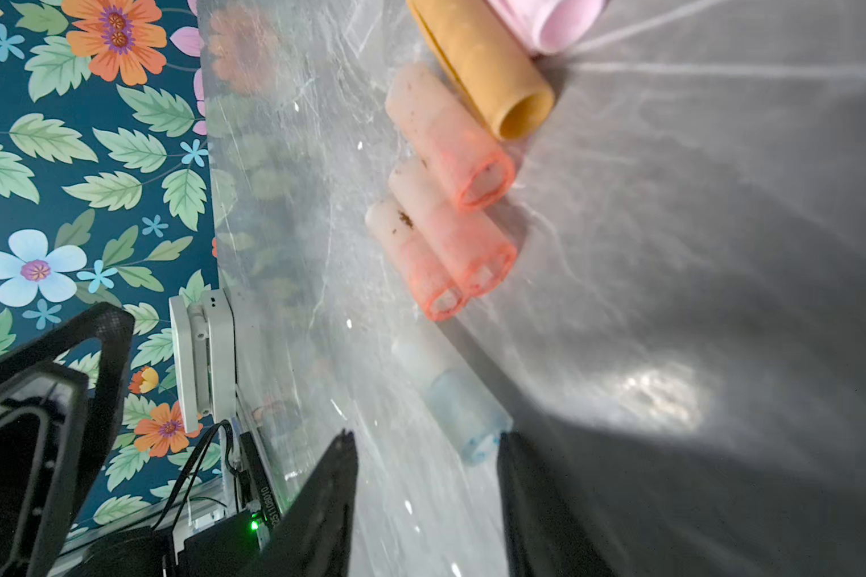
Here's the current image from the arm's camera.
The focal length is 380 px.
Input: Would the tool's pointing direction hit within 3 cm of the pale blue cap @ x=469, y=418? Return a boolean.
Output: true
Input: What is the distance between the camera and the pale blue cap @ x=469, y=418? Use a full sentence.
Output: Measured from the camera, the pale blue cap @ x=469, y=418 is 9.4 cm away.
